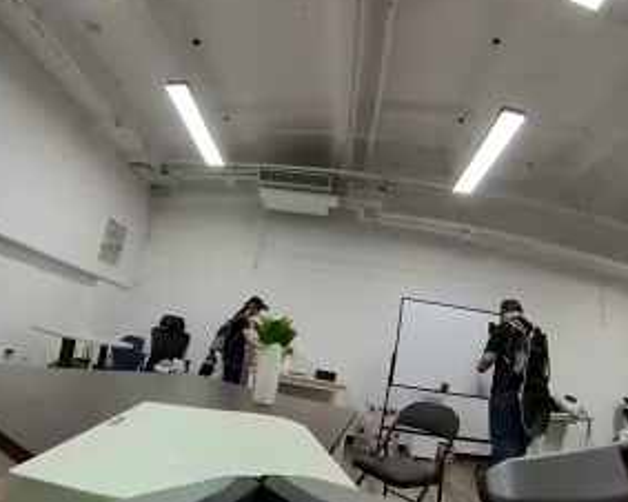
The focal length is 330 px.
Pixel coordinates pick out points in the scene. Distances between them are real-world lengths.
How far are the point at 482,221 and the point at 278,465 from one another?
17.332 feet

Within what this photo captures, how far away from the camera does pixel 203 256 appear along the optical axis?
4727 mm

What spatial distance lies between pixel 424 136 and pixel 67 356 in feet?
15.060

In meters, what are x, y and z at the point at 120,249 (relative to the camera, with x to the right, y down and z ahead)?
(-2.686, -0.078, 4.239)

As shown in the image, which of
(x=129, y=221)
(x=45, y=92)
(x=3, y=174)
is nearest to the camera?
(x=3, y=174)

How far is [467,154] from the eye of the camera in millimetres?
4251

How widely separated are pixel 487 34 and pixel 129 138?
12.798ft

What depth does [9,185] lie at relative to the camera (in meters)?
2.415

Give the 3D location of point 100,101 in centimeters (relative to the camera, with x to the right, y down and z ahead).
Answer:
(-216.1, -166.4, 302.3)

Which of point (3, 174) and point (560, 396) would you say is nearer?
point (3, 174)

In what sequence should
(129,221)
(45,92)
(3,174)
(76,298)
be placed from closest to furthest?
(3,174), (45,92), (76,298), (129,221)

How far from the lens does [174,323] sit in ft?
13.862

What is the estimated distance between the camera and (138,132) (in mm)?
3686

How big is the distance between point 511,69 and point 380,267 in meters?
2.817

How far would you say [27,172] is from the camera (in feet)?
8.545

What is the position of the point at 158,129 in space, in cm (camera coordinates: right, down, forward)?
(-195.2, -162.7, 401.0)

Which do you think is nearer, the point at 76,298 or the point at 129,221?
the point at 76,298

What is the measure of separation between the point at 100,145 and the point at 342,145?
9.769 ft

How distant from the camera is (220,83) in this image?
3.396 meters

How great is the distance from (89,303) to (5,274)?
1351 mm

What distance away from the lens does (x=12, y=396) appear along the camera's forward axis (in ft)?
1.348

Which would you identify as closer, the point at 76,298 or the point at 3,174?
the point at 3,174

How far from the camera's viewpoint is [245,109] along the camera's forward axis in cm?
378.7
